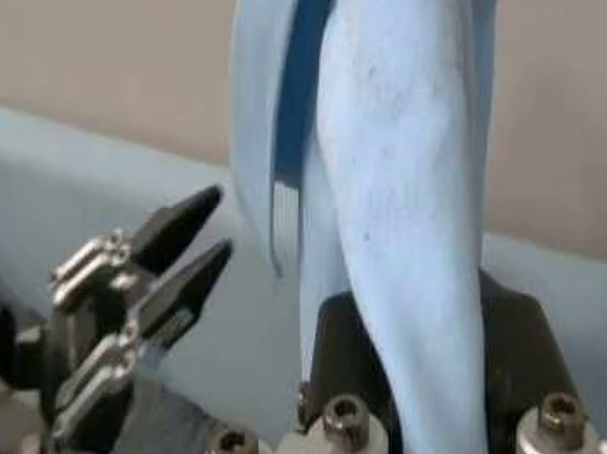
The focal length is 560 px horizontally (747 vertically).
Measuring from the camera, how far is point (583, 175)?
660 millimetres

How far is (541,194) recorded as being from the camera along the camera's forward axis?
0.701m

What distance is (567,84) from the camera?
633 mm

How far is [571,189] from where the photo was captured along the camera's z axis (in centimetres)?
67.4
